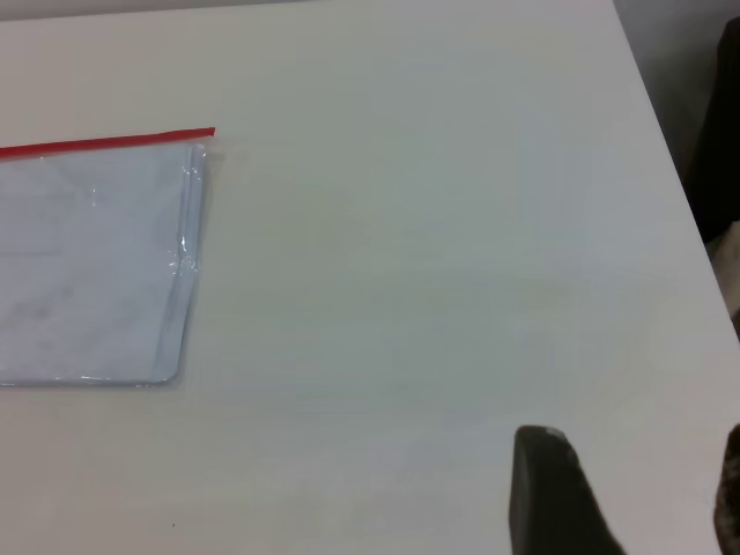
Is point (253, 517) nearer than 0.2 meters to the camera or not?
No.
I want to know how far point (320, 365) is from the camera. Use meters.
Roughly 0.514 meters.
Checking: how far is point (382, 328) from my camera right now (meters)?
Estimated at 0.527 meters.
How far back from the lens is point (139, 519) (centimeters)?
About 46.3 centimeters.
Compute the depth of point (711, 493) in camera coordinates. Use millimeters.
It's 455 millimeters away.
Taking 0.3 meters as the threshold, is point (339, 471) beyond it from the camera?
Yes.
